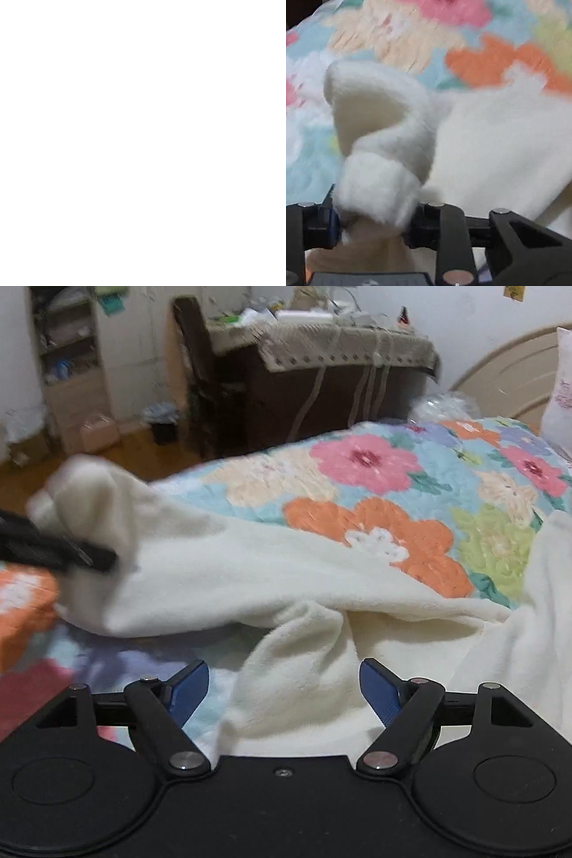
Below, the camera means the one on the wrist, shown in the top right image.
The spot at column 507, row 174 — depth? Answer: 21.3 cm.
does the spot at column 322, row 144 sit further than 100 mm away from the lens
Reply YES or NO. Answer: YES
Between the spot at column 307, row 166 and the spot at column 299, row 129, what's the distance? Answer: About 3.5 cm.
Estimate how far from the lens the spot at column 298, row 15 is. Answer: The depth is 96.2 cm.
